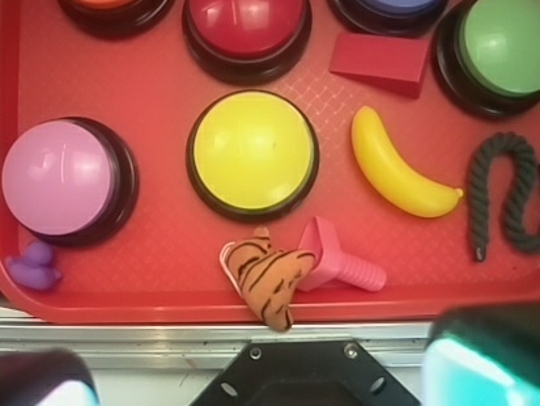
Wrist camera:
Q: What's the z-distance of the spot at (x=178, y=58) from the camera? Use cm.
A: I'd estimate 29.6 cm.
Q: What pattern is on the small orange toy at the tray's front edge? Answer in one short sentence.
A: It has dark stripes like a tiger's.
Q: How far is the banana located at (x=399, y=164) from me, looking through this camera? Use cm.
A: Looks like 27.1 cm.
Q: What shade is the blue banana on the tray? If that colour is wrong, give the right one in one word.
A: Yellow
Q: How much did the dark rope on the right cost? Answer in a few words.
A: Can't tell from the photo.
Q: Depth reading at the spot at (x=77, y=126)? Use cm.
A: Approximately 26.1 cm.
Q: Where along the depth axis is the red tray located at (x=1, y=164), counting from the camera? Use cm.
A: Somewhere near 27.9 cm.
